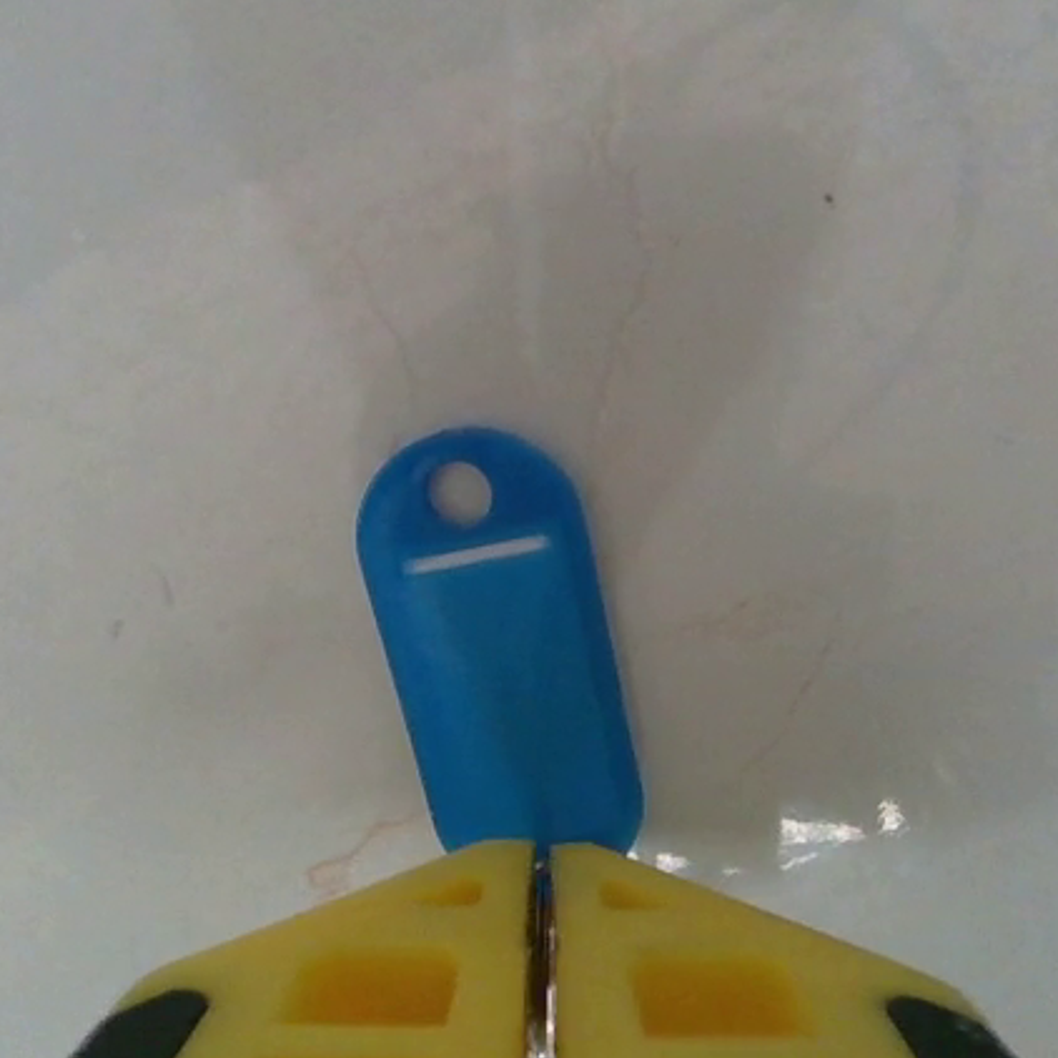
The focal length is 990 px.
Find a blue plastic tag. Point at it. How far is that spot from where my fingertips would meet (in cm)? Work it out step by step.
Where the fingertips would meet: at (545, 891), depth ≈ 9.4 cm
Blue plastic tag: at (490, 602), depth ≈ 9.3 cm
Forward = object depth - fingertip depth = 9.3 - 9.4 = -0.1 cm
Right of the fingertips ≈ -0.5 cm
Down from the fingertips ≈ -2.8 cm
Total distance = √(forward² + right² + down²) = √((-0.1)² + (-0.5)² + (-2.8)²) = 2.8 cm
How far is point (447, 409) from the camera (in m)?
0.092
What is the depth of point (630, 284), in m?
0.088
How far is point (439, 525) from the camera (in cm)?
9.3
